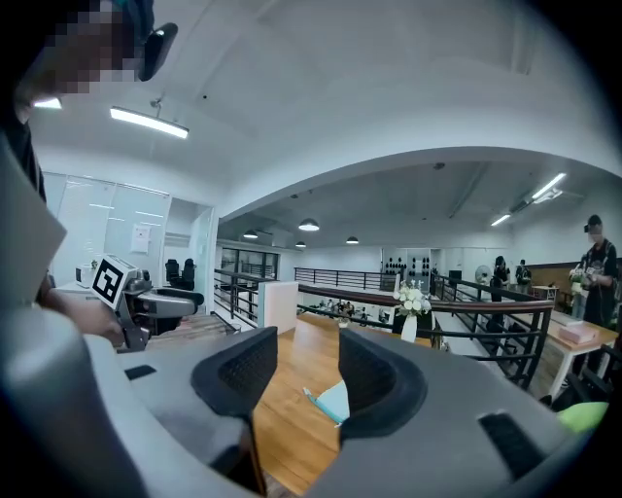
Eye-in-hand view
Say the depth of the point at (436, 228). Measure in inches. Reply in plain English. From the viewpoint of this photo, the point at (436, 228) is 165.4 in away.
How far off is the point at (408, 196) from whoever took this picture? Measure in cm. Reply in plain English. In camera coordinates, the point at (408, 196) has a depth of 350.3 cm.
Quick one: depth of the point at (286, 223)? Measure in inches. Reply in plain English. Seen from the camera, the point at (286, 223) lies at a depth of 237.1 in.
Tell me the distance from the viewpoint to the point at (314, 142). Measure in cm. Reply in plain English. From where the picture was taken, the point at (314, 142) is about 149.9 cm away.
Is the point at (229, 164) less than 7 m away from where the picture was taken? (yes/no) yes
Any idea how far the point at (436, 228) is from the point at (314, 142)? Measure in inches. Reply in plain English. distance from the point at (436, 228) to the point at (314, 142) is roughly 203.2 in
